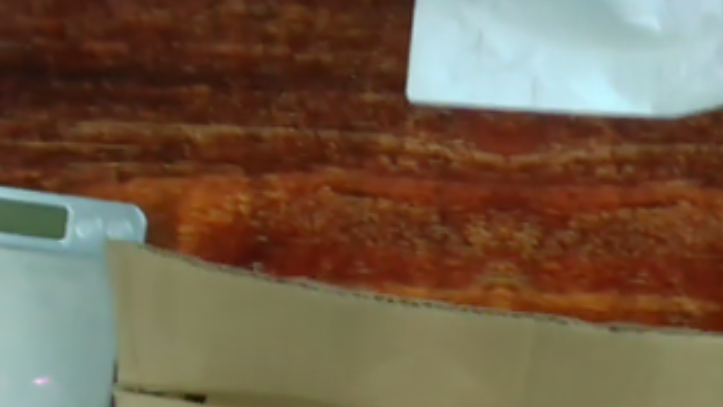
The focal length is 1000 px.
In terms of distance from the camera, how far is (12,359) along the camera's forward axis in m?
0.430

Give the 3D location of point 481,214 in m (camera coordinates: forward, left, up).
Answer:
(0.435, -0.052, -0.005)

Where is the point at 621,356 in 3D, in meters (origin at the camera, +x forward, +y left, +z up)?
(0.275, -0.072, -0.043)

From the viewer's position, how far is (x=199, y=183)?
440 millimetres

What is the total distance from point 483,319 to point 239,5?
221mm

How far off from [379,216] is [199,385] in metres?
0.158

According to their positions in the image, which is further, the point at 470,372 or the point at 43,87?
the point at 43,87

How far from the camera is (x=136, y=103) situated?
17.37 inches

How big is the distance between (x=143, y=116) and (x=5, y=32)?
68mm

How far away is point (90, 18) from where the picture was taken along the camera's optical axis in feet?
1.449

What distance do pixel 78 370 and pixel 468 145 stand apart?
19.1 centimetres

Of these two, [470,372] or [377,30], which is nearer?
[470,372]

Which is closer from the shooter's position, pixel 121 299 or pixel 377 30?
pixel 121 299

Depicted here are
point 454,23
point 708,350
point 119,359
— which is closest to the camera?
point 708,350

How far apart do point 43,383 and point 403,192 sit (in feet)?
0.565

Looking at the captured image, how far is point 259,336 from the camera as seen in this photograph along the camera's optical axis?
28.4 cm

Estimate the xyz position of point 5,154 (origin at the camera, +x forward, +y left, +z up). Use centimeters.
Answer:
(44.4, 15.2, 2.1)

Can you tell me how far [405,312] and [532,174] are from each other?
6.98 inches

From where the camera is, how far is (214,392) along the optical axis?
11.75 inches

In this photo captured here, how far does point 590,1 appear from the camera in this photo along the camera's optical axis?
40.3 centimetres

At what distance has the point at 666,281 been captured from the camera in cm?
43.2

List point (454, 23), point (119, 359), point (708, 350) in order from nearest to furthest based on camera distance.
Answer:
point (708, 350) → point (119, 359) → point (454, 23)

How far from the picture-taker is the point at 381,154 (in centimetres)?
43.7
